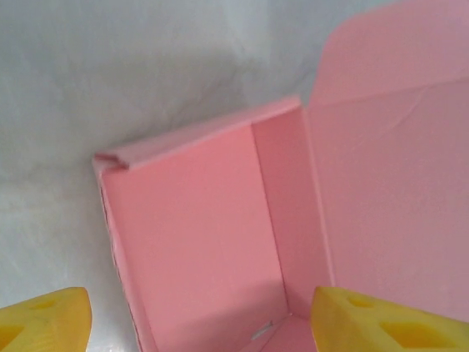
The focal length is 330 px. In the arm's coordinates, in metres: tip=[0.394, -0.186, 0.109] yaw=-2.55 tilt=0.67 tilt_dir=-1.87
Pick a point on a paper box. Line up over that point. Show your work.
Paper box: at (202, 247)
Going straight down, the gripper lands at: (109, 243)
Error right in the image ≈ 0.055 m
Error up in the image ≈ -0.009 m
Image right, in the arm's axes = (cos(yaw), sin(yaw)) = (cos(-2.55), sin(-2.55)) = (-0.830, -0.558)
Image up, in the arm's axes = (-sin(yaw), cos(yaw)) = (0.558, -0.830)
Move = error right * image right + error up * image up = 0.055 * (-0.830, -0.558) + (-0.009) * (0.558, -0.830) = (-0.051, -0.023) m
Goal = tip + move = (0.394, -0.186) + (-0.051, -0.023) = (0.343, -0.209) m
Distance to move = sqrt((-0.051)^2 + (-0.023)^2) = 0.056 m
Already lined up (within 0.02 m)? 0.056 >= 0.02, so no
